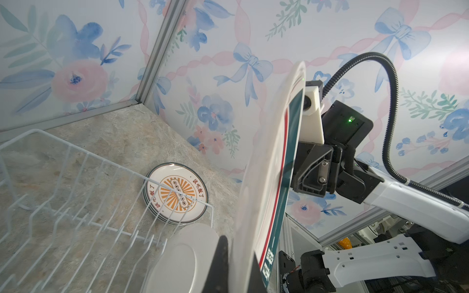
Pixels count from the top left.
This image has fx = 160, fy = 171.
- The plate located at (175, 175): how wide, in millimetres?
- Roughly 171 millimetres
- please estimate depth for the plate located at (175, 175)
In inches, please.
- Roughly 19.3 inches
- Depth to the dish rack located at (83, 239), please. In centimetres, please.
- Roughly 29.3 centimetres
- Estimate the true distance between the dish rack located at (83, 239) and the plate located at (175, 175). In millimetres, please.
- Roughly 234 millimetres
